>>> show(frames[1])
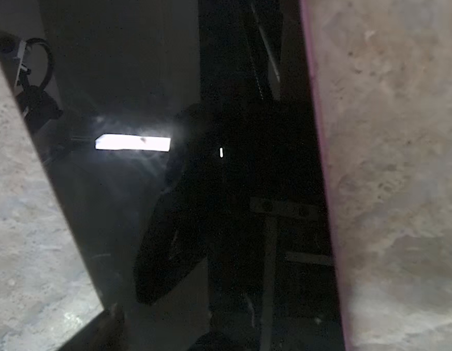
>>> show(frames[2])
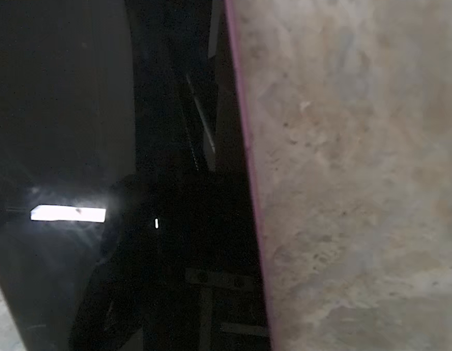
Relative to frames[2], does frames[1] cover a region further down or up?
down
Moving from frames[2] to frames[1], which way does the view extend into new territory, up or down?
down
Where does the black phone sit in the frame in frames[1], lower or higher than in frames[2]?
higher
